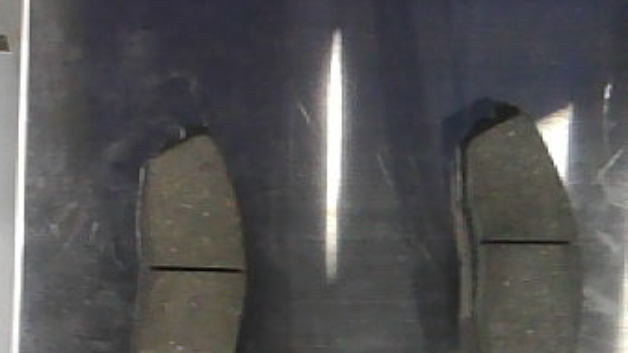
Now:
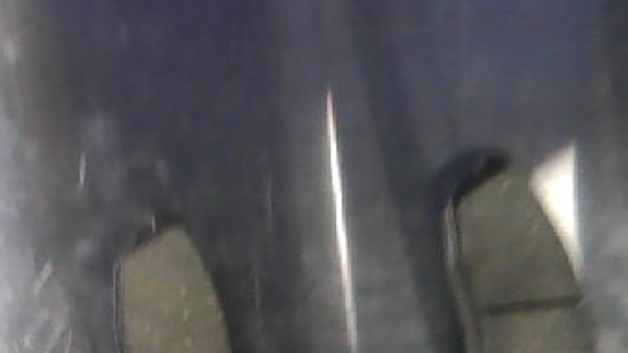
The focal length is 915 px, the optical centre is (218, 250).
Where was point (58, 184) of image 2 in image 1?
[96, 88]
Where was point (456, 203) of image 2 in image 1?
[464, 146]
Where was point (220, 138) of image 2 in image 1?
[251, 63]
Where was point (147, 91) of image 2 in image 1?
[187, 14]
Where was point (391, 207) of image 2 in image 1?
[404, 142]
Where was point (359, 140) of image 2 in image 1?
[380, 79]
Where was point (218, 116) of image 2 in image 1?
[251, 43]
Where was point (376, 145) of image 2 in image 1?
[395, 86]
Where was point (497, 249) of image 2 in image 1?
[498, 189]
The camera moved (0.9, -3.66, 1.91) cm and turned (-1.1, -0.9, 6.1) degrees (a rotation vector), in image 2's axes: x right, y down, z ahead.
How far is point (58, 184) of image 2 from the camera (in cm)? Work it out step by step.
In image 1: (96, 88)
Lens distortion: small
With the camera's turn undone = (96, 88) rotated by (1.1, 0.9, -6.1) degrees = (93, 83)
Disparity in y = 83 - 184 = -101 px
Pixels from centre = 83 - 250 = -167 px
Depth = (focal length * move down - pixels from centre * move ahead) / disparity = (915 * (-3.66) - (-167) * 1.91) / (-101) = (-3348.9 - (-318.97)) / (-101) = -3029.93 / (-101) = 30.0 cm
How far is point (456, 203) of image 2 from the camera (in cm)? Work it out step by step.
In image 1: (464, 146)
Lens distortion: small
With the camera's turn undone = (464, 146) rotated by (1.1, 0.9, -6.1) degrees = (467, 101)
Disparity in y = 101 - 203 = -102 px
Pixels from centre = 101 - 250 = -149 px
Depth = (focal length * move down - pixels from centre * move ahead) / disparity = (915 * (-3.66) - (-149) * 1.91) / (-102) = (-3348.9 - (-284.59)) / (-102) = -3064.31 / (-102) = 30.0 cm
